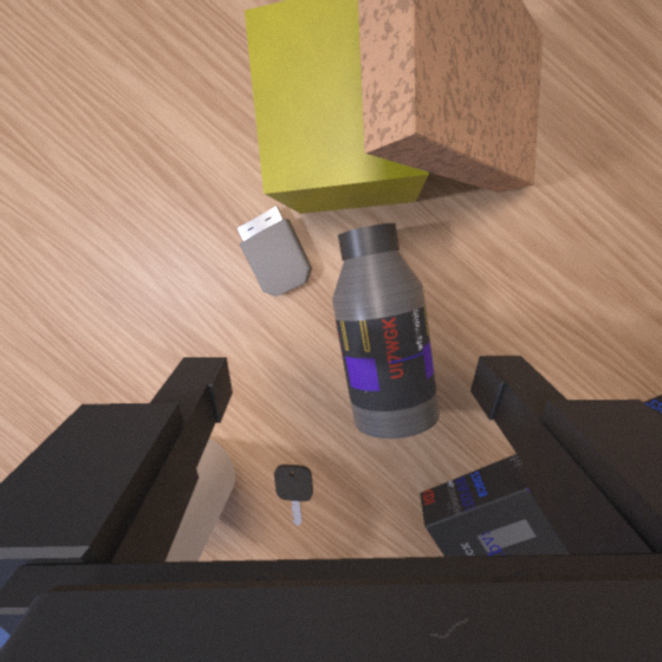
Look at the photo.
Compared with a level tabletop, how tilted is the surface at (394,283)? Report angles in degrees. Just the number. 38
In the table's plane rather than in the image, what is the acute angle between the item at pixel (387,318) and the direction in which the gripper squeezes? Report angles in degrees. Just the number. 79
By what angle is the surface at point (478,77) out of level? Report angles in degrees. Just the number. 54
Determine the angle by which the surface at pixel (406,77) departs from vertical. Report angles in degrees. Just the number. 55
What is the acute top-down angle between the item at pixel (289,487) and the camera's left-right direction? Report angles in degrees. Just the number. 86
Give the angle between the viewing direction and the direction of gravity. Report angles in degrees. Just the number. 16
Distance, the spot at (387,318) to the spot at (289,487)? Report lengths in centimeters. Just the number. 15.6
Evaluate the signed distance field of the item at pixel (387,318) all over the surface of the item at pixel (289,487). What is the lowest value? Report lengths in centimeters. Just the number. 6.6
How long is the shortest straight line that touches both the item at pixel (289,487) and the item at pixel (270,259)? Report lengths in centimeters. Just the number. 12.2
